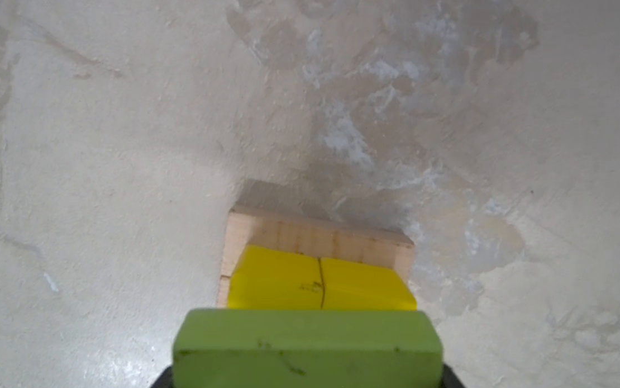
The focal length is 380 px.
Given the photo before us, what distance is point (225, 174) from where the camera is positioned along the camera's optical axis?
160 millimetres

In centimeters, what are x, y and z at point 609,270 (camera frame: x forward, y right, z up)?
(17.2, 13.3, -3.2)

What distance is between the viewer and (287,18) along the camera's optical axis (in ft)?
0.497

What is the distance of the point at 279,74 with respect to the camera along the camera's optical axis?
155mm

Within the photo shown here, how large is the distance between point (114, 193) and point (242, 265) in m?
0.069

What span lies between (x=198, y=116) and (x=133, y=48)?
3.6 cm

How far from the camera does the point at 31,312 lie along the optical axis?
0.543 feet

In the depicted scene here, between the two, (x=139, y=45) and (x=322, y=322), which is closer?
(x=322, y=322)

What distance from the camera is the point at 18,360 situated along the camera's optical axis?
0.553 ft

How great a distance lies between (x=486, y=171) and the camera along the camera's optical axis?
0.536 feet

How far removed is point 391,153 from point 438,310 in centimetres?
6.9

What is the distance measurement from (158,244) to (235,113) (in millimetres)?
62

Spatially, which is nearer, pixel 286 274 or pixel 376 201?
pixel 286 274

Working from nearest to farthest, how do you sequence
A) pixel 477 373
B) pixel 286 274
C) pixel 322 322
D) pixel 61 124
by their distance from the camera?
pixel 322 322, pixel 286 274, pixel 61 124, pixel 477 373

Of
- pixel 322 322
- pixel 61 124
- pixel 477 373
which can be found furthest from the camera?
pixel 477 373

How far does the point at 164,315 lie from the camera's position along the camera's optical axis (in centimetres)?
16.8

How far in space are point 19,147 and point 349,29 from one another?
0.474ft

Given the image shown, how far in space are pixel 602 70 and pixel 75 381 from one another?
26.1 cm

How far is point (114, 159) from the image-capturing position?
0.516 feet

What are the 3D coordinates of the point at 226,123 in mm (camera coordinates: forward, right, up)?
(157, -35, 28)

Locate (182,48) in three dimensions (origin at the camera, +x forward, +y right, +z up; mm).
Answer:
(152, -52, 56)

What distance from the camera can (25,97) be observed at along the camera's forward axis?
6.00 inches

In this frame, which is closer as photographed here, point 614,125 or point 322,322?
point 322,322
